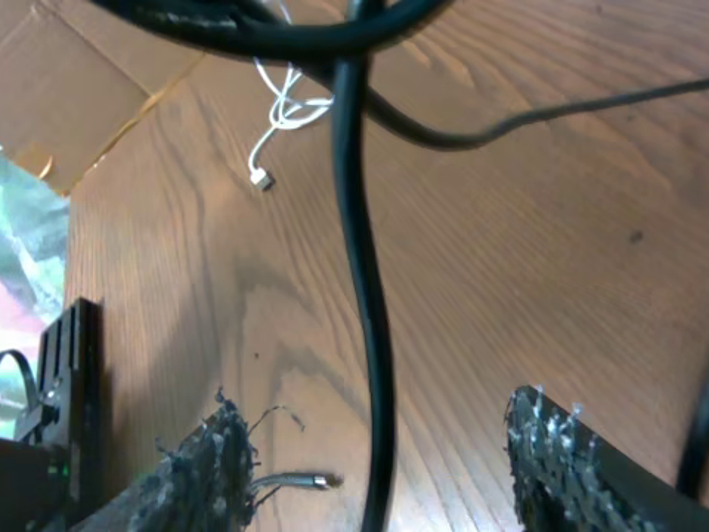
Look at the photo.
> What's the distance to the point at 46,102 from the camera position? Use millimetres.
About 684 millimetres.
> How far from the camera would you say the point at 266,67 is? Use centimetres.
About 56.7 centimetres.
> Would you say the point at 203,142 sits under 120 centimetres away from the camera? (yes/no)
Yes.
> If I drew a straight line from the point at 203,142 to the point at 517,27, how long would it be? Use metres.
About 0.363 metres.
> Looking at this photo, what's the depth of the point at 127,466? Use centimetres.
About 34.1 centimetres.
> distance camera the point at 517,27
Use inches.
About 13.5 inches.
